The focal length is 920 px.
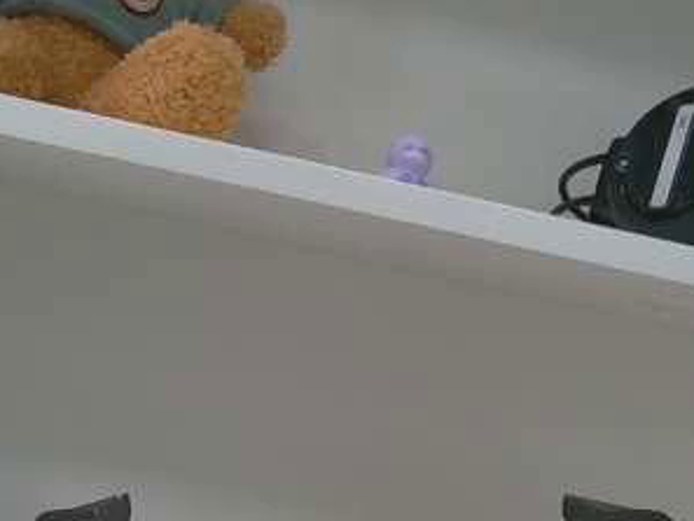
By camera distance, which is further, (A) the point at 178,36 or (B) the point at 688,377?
(B) the point at 688,377

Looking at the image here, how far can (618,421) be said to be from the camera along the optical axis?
2.209 feet

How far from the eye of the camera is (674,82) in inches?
27.39

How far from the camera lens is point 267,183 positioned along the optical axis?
419 millimetres

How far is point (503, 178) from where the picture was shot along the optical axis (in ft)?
2.227

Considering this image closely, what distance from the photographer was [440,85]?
26.66 inches

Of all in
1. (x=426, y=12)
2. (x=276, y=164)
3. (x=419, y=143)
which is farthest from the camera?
(x=426, y=12)

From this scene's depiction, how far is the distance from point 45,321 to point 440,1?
367 mm

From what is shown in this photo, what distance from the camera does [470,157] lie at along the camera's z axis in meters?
0.677

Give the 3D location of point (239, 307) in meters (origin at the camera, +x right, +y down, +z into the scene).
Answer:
(-0.077, 0.034, 0.652)

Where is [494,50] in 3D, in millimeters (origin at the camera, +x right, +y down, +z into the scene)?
(107, -154, 683)

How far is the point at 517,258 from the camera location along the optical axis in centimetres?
47.6

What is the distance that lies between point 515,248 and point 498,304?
0.772 feet

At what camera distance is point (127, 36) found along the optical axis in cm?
52.8

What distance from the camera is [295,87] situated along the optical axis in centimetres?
66.6

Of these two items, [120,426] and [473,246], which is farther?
[120,426]

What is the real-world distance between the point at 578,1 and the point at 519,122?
3.98 inches

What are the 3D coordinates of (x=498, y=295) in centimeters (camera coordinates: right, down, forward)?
(11.0, 2.6, 66.9)

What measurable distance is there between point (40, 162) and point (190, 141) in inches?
4.36

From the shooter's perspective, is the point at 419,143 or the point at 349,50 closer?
the point at 419,143

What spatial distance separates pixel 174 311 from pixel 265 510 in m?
0.157

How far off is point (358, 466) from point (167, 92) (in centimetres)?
32.2

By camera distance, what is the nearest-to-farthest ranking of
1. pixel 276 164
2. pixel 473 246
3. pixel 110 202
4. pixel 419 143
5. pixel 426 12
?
pixel 276 164 < pixel 473 246 < pixel 419 143 < pixel 110 202 < pixel 426 12
